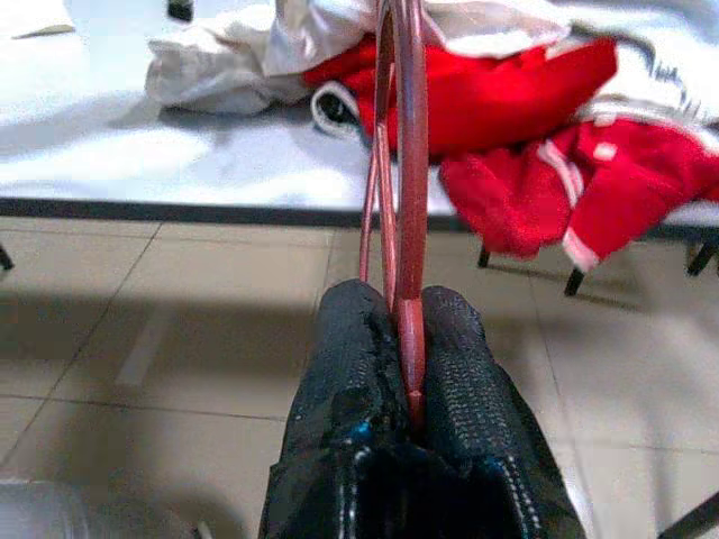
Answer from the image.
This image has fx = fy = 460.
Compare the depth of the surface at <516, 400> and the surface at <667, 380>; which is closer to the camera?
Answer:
surface at <516, 400>
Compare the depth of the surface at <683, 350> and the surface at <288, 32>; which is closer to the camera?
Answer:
surface at <288, 32>
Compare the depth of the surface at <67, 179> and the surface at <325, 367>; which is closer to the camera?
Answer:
surface at <325, 367>
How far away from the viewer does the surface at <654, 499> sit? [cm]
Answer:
78.0
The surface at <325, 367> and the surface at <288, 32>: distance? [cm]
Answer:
29.9
